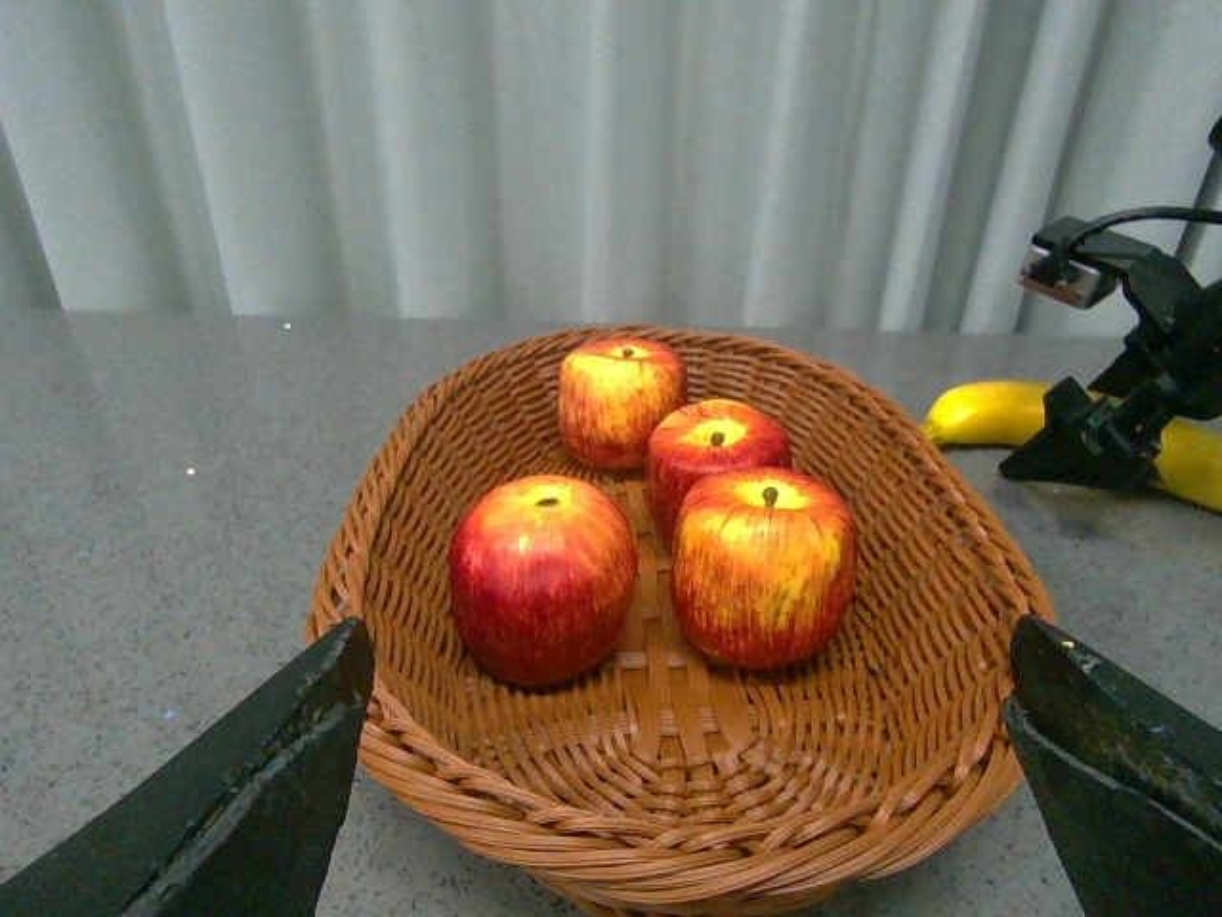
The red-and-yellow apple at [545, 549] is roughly 65 mm across.
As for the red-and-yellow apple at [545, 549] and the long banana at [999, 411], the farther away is the long banana.
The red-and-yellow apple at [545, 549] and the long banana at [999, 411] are 352 mm apart.
